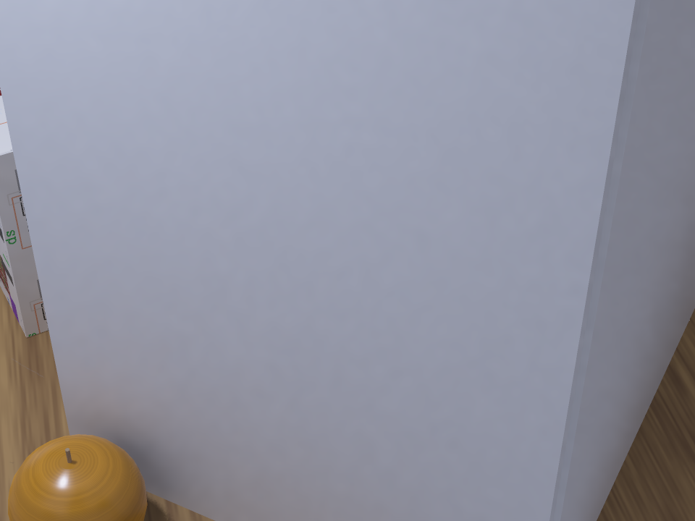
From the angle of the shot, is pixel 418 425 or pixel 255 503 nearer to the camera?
pixel 418 425

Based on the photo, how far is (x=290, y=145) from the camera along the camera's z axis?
598 millimetres

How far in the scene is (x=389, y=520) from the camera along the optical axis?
73.5cm

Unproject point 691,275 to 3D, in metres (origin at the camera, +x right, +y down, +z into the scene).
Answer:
(0.225, 0.010, 0.879)

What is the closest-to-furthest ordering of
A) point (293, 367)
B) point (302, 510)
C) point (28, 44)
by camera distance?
1. point (28, 44)
2. point (293, 367)
3. point (302, 510)

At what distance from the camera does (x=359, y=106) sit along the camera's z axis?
0.57m

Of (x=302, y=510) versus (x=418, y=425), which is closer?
(x=418, y=425)

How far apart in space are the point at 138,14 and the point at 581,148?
0.676 ft

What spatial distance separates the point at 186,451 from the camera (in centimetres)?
78.8

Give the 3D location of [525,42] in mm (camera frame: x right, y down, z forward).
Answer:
(67, -82, 508)

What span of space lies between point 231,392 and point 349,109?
8.71 inches

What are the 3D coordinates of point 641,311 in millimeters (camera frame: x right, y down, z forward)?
(156, 27, 715)

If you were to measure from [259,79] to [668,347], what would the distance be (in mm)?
416

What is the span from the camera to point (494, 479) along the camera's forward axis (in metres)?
0.67

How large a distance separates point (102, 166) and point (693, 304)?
46.4cm

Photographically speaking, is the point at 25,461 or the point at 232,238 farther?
the point at 25,461

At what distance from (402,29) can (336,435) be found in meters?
0.26

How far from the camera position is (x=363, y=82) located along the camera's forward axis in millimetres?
557

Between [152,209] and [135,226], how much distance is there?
2.0cm

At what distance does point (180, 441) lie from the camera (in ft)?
2.57

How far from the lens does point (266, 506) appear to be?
784 millimetres

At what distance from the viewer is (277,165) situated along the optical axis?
0.61 m

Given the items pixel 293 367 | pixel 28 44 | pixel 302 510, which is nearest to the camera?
pixel 28 44
